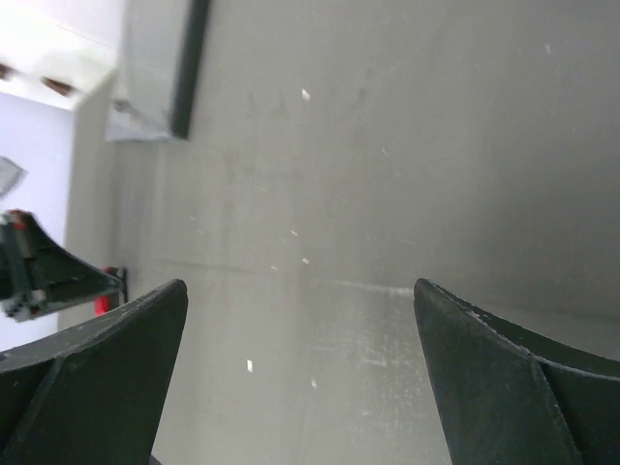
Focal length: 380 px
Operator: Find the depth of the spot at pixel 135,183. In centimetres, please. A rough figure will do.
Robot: That's 44 centimeters.
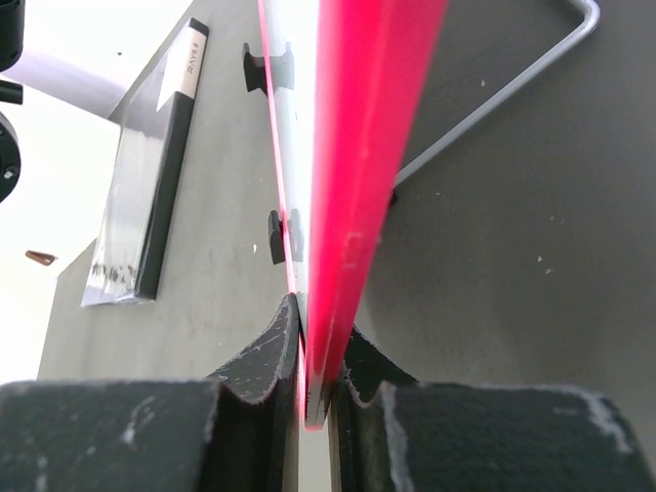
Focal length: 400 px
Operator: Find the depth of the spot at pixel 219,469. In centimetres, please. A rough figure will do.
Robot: That's 3 centimeters.
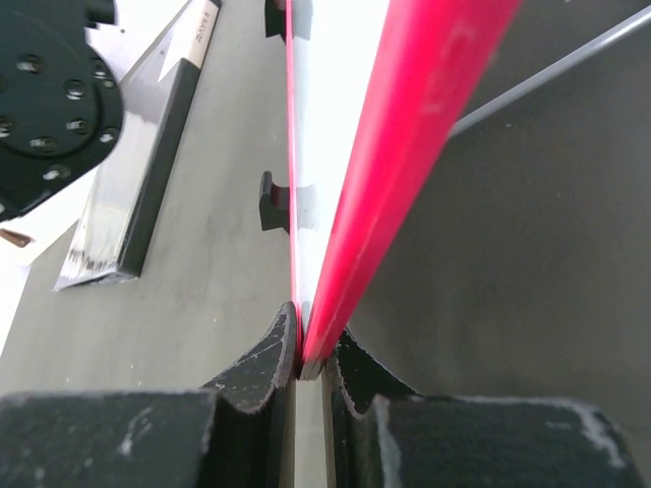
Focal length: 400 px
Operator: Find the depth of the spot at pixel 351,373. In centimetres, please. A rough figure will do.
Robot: That's 8 centimeters.
